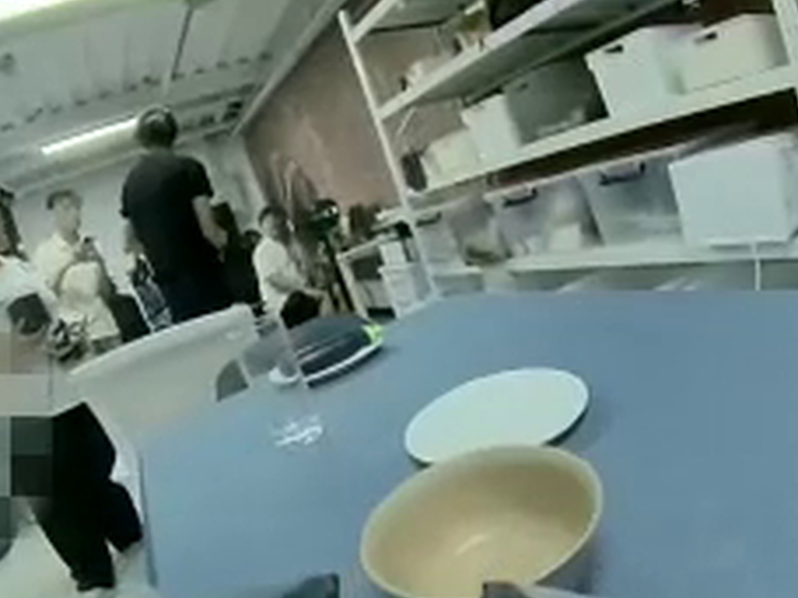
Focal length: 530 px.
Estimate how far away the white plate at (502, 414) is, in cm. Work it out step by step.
True size ~ 15.4 cm
Edges: (408, 429), (590, 396)
Size in the image = sqrt((590 - 408)**2 + (429 - 396)**2) = 185 px
Distance = focal length * true size / size in the image = 530 * 15.4 / 185 = 44.1 cm
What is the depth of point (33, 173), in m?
4.18
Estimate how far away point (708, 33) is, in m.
1.11
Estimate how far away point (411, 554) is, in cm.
25.9
